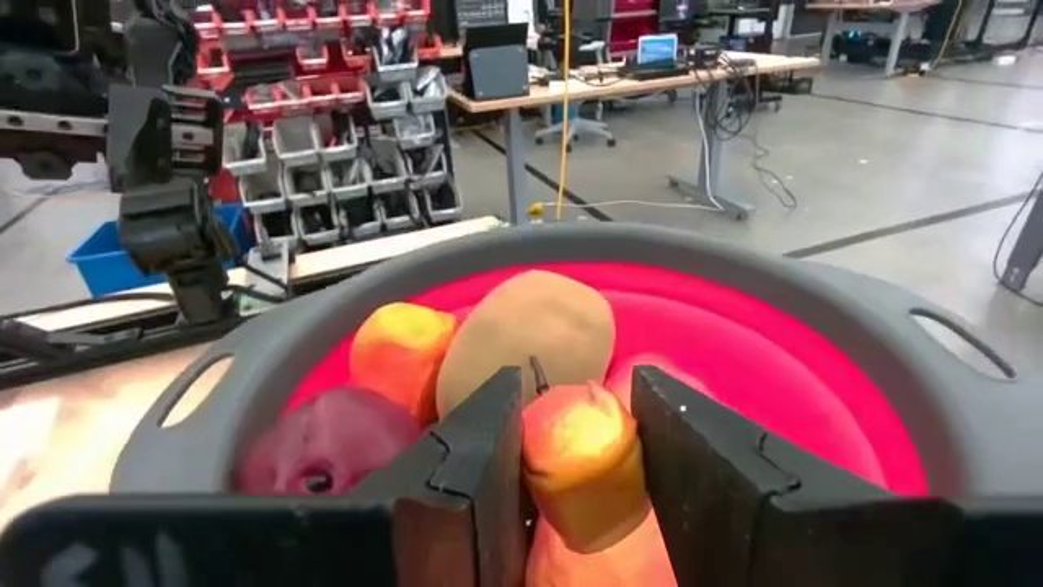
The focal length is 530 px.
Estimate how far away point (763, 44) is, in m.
4.644
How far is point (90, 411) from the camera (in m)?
0.486
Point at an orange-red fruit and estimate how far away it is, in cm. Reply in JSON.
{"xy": [580, 445], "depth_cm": 9.5}
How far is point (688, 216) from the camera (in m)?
2.917
